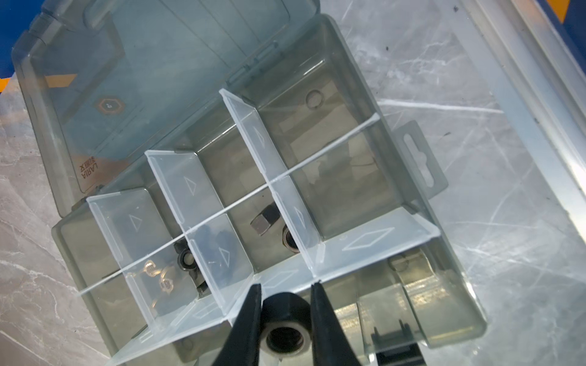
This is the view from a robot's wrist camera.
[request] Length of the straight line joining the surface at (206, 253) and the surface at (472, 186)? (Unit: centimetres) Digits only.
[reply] 20.3
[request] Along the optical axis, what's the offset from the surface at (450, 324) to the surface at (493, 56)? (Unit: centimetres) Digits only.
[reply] 2.3
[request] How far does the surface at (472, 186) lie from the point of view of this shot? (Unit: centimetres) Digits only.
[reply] 15.1
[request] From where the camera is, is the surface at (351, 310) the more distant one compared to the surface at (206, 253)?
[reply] Yes
